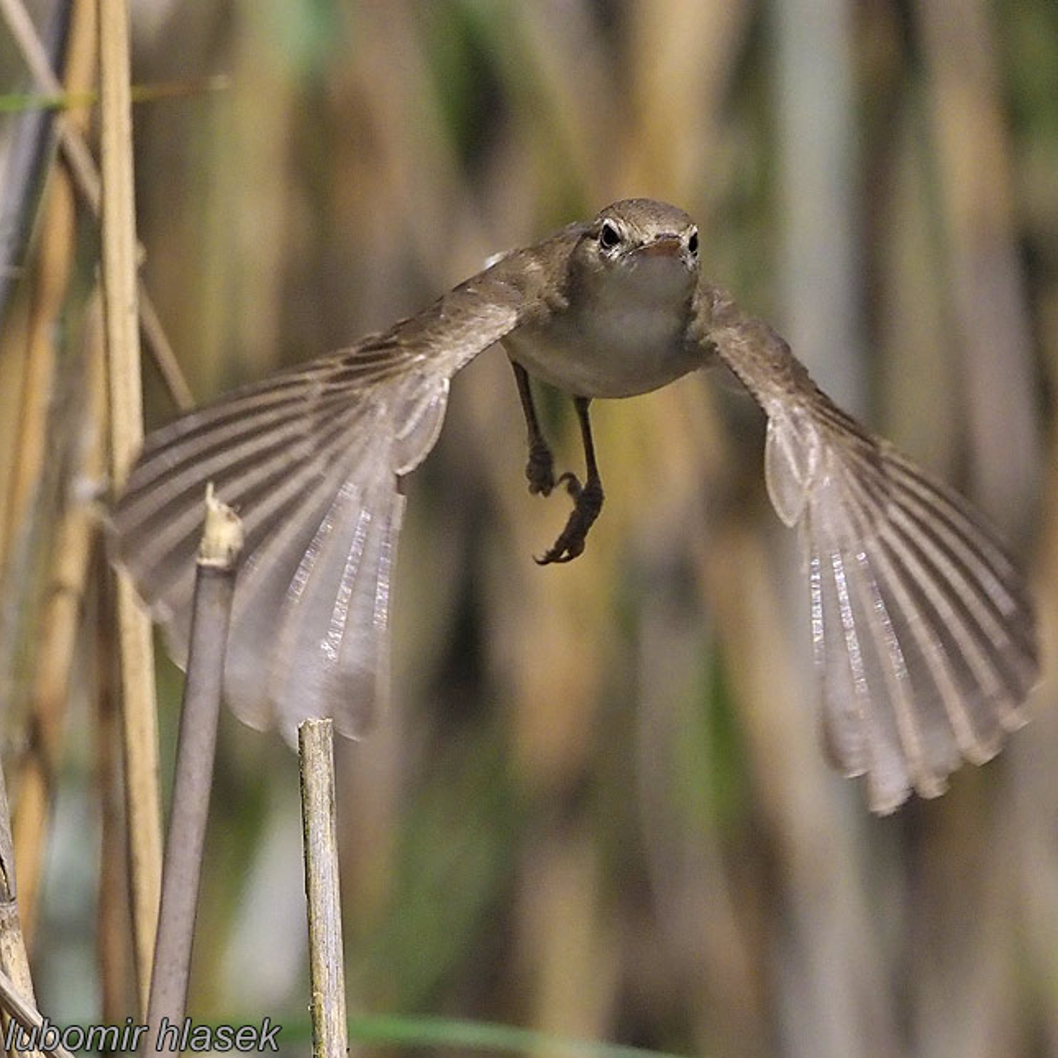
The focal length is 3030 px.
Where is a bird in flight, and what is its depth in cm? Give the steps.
Position in the image: (589, 345)
Endpoints: (150, 437), (1022, 581)
Size in pixels = sqrt((1022 - 150)**2 + (581 - 437)**2) = 884 px
Physical size ~ 12.5 cm
Depth = focal length * physical size / size in pixels = 3030 * 12.5 / 884 = 42.8 cm
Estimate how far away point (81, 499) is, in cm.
42.9
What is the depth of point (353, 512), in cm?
40.6
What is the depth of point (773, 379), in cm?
42.9
